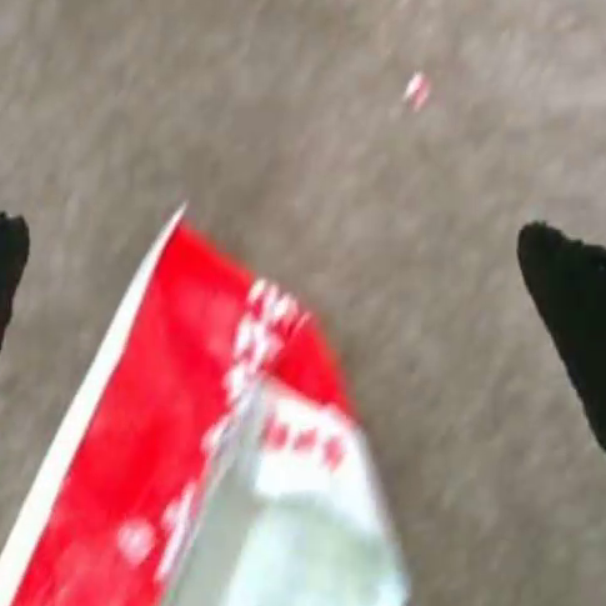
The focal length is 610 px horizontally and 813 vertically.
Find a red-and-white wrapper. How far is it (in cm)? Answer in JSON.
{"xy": [211, 362], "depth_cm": 19.3}
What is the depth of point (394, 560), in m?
0.17
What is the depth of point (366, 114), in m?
0.24
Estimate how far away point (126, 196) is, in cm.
24.0
